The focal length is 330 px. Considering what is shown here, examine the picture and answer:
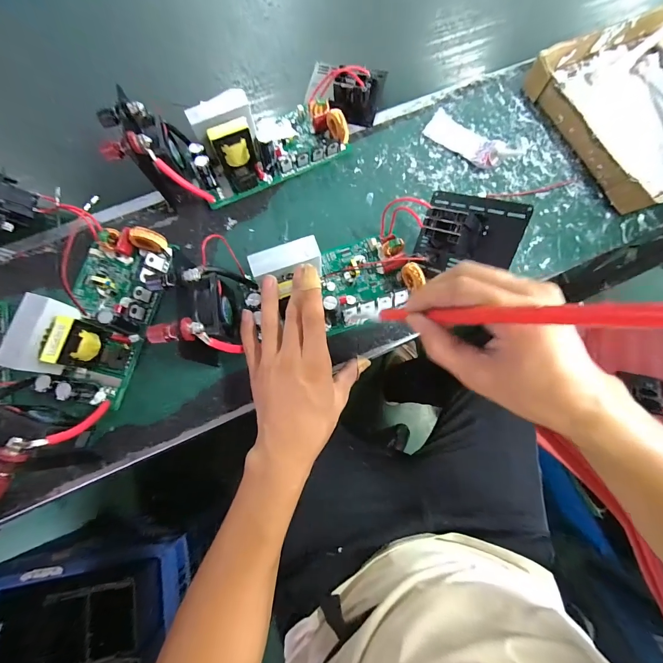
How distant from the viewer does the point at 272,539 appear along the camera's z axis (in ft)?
0.878

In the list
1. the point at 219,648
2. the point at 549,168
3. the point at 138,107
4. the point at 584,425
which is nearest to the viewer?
the point at 584,425

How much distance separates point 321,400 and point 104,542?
96.7 cm

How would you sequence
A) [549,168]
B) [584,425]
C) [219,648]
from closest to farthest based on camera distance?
[584,425], [219,648], [549,168]

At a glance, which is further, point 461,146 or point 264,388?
point 461,146

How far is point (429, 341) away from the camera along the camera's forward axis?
21.7 cm

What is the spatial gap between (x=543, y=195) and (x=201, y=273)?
1.358 feet

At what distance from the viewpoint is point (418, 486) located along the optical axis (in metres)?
0.460

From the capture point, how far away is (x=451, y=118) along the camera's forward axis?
41.9cm

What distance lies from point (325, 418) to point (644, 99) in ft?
2.020

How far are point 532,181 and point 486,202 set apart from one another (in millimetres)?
148

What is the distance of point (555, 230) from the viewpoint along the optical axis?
1.292 ft

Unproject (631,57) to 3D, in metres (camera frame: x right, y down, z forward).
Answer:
(0.418, -0.382, 0.455)

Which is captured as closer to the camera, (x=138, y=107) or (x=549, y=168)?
(x=138, y=107)

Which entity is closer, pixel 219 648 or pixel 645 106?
pixel 219 648

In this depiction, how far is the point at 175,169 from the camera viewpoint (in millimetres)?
352

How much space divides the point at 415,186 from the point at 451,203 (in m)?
0.085

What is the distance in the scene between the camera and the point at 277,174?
1.294ft

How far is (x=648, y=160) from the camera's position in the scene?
447 mm

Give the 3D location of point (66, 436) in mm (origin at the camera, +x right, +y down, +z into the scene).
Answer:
(-232, 92, 286)

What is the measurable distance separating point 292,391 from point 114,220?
1.019 ft

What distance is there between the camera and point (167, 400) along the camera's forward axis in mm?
339

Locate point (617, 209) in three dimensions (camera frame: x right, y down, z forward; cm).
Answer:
(34.8, -14.8, 39.7)
